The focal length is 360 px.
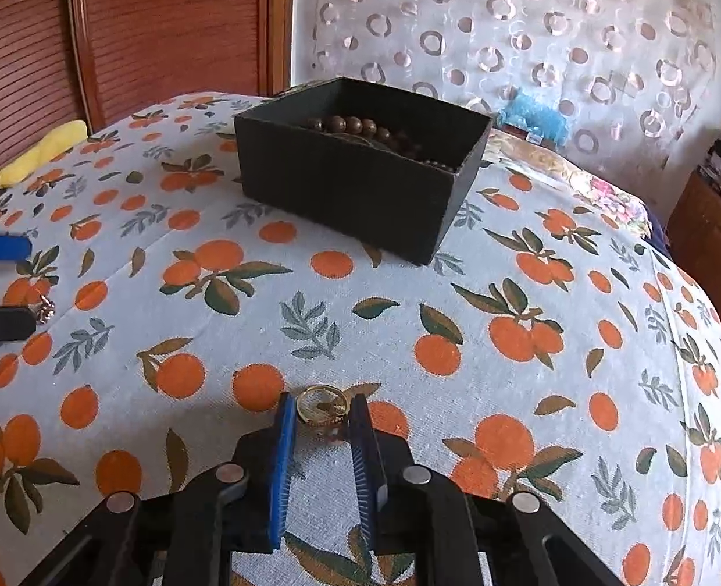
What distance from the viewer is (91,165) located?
248 mm

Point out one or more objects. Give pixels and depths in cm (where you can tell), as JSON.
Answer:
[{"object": "soft orange-print bedspread", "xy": [527, 390], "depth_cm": 14.5}, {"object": "gold ring", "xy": [321, 411]}]

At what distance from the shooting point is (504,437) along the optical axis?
12.9 cm

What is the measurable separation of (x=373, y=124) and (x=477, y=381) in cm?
18.7

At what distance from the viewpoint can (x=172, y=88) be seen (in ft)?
2.697

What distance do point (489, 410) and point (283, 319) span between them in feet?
0.320

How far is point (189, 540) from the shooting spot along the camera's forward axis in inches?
1.92

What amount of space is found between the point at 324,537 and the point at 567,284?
19.4cm

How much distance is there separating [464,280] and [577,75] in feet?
6.439

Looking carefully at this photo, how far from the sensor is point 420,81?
69.78 inches

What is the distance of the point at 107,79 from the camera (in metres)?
0.607

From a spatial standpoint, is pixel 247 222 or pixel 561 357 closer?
pixel 561 357

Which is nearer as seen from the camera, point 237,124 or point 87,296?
point 87,296

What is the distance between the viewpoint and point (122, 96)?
68.1cm

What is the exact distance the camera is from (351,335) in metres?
0.154

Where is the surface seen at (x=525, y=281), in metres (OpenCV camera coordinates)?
(0.097, -0.008, 0.194)

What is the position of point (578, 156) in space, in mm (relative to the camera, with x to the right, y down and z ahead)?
(1208, -757, 1595)

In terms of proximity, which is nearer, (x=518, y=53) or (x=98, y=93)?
(x=98, y=93)
